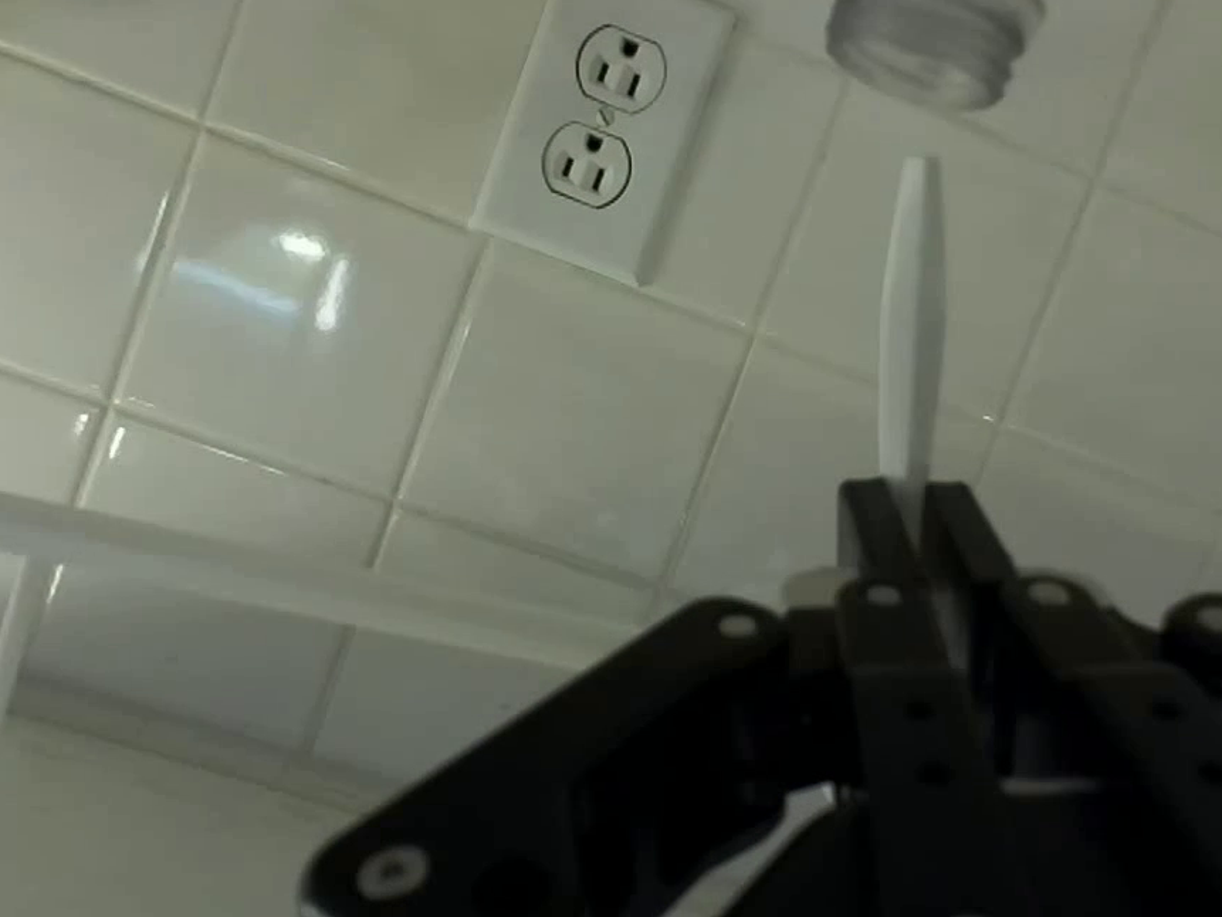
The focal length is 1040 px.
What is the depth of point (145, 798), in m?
0.379
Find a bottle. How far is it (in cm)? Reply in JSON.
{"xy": [970, 22], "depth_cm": 13.0}
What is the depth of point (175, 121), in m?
0.385
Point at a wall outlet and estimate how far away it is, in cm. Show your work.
Pixel: (629, 40)
Opposite edges: (518, 85), (687, 144)
Size in pixels = sqrt((687 - 518)**2 + (144 - 85)**2) = 179 px
True size ~ 6.7 cm
Distance = focal length * true size / size in pixels = 1040 * 6.7 / 179 = 38.9 cm
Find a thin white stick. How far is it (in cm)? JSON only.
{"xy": [23, 611], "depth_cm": 39.9}
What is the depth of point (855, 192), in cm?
41.8
